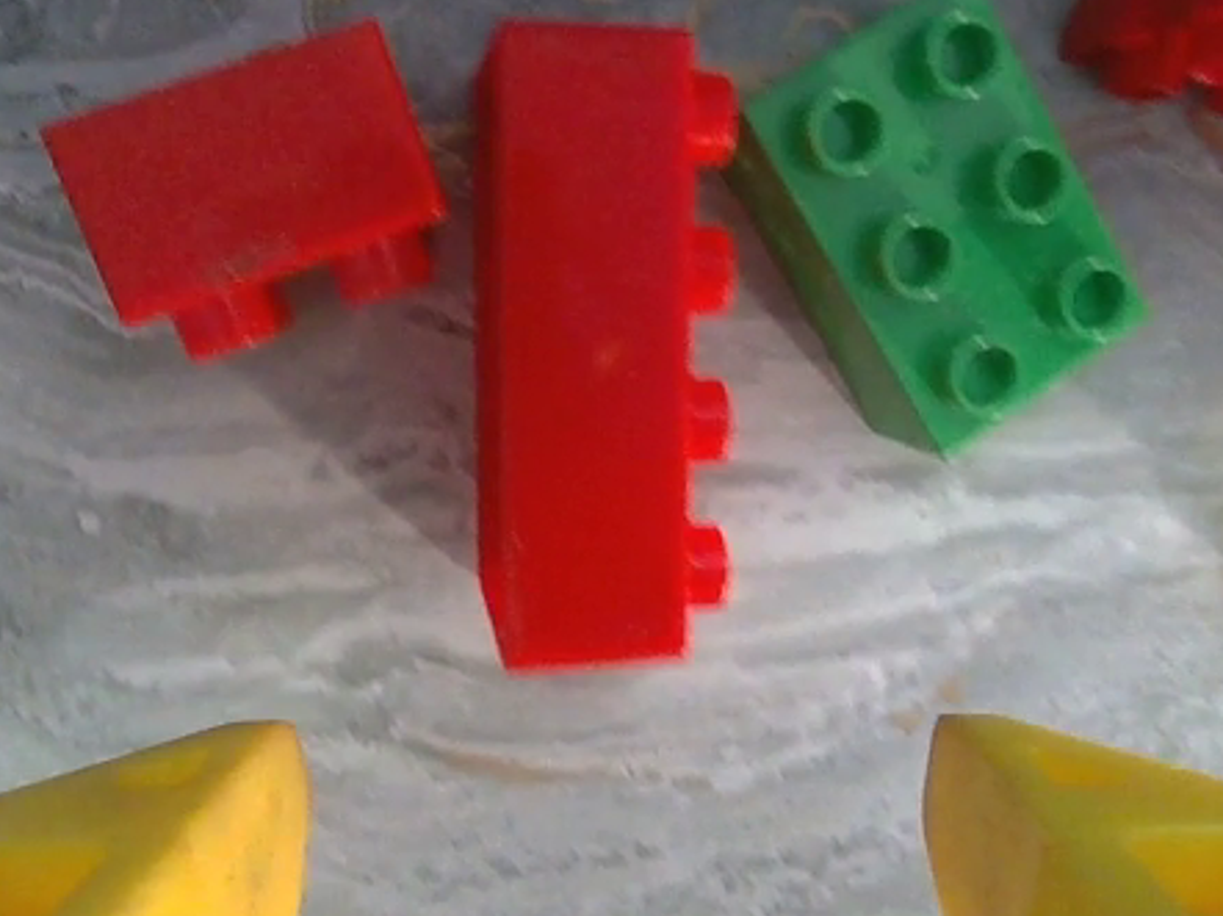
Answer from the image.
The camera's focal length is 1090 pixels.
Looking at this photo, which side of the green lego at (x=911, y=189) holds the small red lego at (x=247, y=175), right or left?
left
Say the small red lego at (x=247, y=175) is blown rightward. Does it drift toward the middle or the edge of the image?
the middle
